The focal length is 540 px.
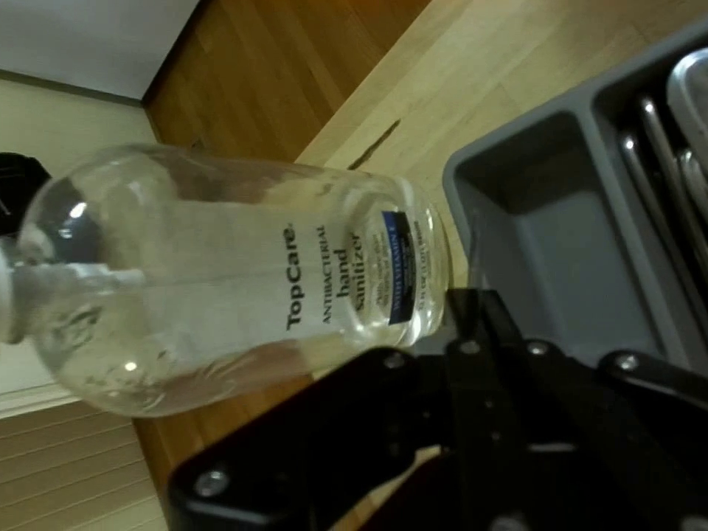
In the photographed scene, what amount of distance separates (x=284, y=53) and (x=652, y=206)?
1.645m

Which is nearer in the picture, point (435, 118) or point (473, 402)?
point (473, 402)

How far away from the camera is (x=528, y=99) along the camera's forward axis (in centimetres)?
26.8

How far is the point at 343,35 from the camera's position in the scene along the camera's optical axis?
1.531 m

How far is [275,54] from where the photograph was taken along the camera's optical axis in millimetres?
1719

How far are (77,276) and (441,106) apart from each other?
209 mm

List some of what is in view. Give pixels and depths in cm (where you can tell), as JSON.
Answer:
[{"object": "knife", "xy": [475, 251], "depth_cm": 24.3}, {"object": "clear sanitizer bottle", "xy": [228, 259]}]

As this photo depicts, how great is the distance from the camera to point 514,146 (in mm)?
237

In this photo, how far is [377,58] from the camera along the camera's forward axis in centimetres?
145.2

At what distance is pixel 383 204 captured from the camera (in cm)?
26.4

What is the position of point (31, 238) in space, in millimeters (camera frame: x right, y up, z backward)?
(-98, 8, -168)

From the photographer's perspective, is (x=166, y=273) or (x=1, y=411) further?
(x=1, y=411)

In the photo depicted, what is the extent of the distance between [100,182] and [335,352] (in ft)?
0.392

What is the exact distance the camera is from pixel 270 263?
0.666ft

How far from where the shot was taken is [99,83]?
205.5 centimetres

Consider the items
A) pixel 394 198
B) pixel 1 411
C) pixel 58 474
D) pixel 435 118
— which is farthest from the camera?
pixel 58 474

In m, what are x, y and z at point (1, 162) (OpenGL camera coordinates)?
(-1.009, 0.295, -1.584)
